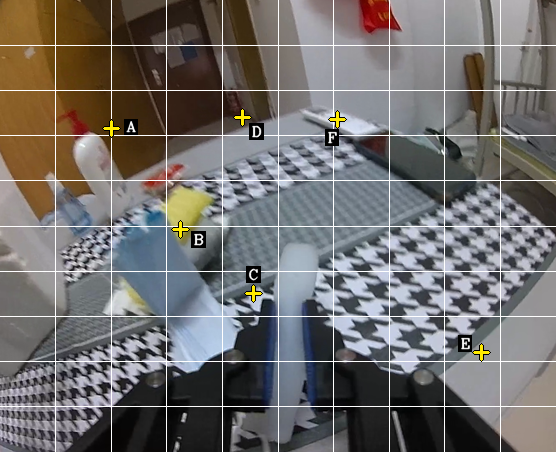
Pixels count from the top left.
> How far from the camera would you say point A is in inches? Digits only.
60.3
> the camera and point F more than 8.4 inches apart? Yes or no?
Yes
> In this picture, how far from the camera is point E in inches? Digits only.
4.5
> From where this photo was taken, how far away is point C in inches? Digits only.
7.9
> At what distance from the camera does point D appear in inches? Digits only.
133.3
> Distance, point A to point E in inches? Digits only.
84.8
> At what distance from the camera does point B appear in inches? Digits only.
8.3
